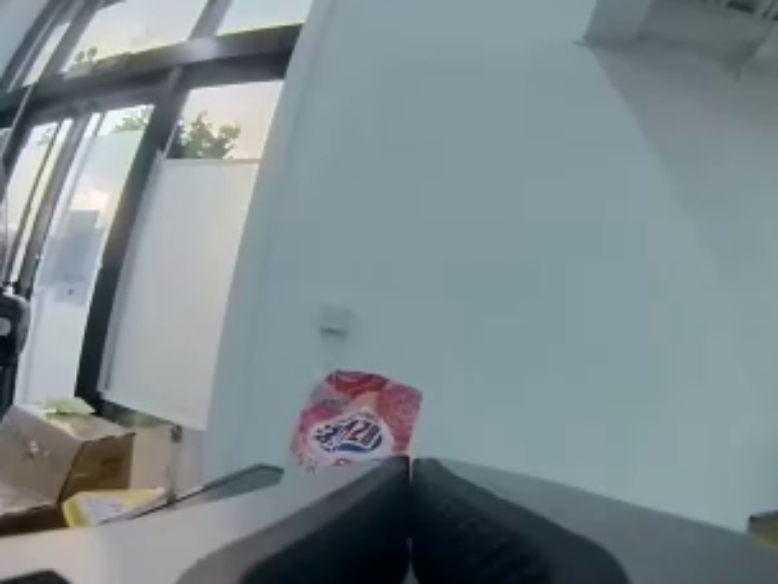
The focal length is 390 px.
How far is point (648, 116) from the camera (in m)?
1.26
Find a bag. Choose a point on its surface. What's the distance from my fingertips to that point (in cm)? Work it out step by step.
Where the fingertips would meet: pixel (385, 452), depth ≈ 10.7 cm
Bag: pixel (351, 421), depth ≈ 66.2 cm
Forward = object depth − fingertip depth = 66.2 − 10.7 = 55.5 cm
Right of the fingertips ≈ -9.6 cm
Down from the fingertips ≈ 21.8 cm
Straight-line distance = √(forward² + right² + down²) = √(55.5² + (-9.6)² + 21.8²) = 60.4 cm
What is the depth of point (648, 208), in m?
1.18
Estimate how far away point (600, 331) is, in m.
1.09
